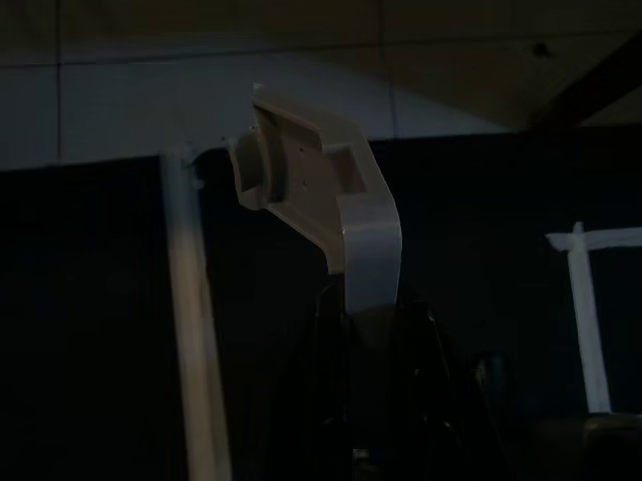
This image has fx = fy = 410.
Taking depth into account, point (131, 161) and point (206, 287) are ten inches apart.
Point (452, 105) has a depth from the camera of thirty inches.
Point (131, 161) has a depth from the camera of twenty-eight inches.
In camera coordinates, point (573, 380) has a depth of twenty-six inches.
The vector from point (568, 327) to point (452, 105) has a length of seventeen inches.
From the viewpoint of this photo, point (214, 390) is twenty-six inches away.
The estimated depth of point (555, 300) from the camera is twenty-seven inches.
